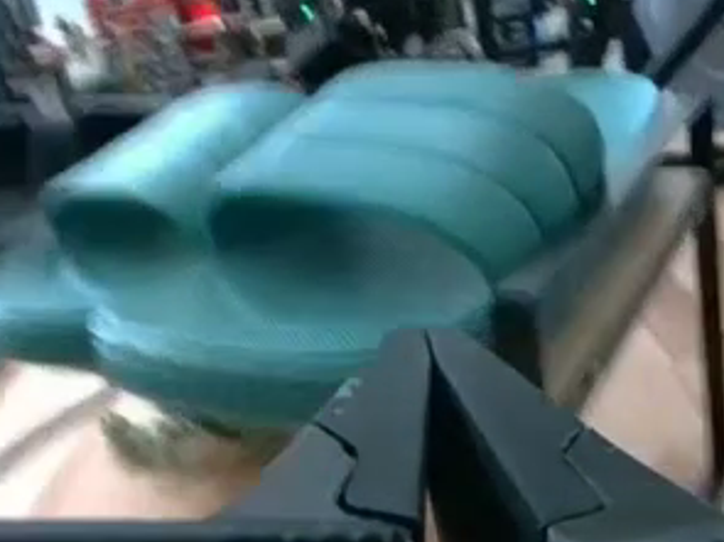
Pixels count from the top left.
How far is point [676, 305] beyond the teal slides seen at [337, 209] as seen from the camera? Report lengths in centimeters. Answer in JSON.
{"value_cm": 33.2}
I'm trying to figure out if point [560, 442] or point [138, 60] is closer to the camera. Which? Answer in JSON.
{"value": "point [560, 442]"}
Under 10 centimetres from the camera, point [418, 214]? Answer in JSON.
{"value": false}
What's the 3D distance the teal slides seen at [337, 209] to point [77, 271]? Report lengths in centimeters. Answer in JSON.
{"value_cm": 11.7}
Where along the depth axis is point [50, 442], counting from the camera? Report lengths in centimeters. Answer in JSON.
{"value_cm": 52.3}
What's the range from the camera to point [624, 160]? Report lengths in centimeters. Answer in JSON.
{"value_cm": 25.4}
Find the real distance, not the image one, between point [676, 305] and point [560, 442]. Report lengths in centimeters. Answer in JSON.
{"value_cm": 50.4}
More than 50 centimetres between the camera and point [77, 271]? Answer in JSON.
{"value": false}
